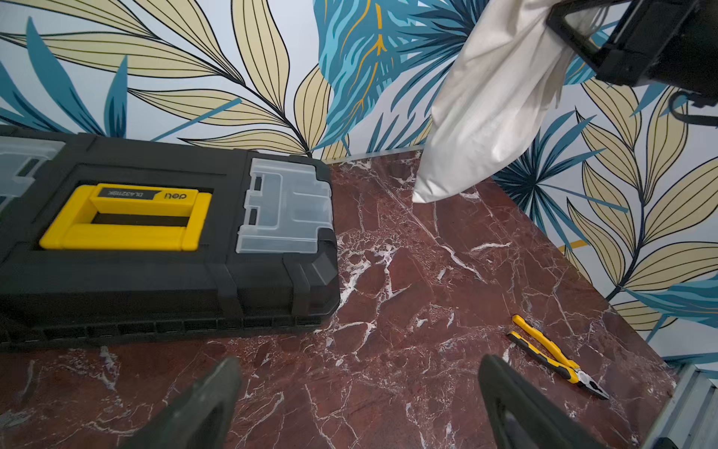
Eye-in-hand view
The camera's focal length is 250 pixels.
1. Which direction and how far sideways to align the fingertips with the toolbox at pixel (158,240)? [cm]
Left by 18.9 cm.
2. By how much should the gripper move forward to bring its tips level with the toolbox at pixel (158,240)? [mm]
143 mm.
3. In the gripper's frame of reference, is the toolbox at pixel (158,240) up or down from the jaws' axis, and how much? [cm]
Down by 3.3 cm.
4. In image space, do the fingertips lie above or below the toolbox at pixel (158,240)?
Below.
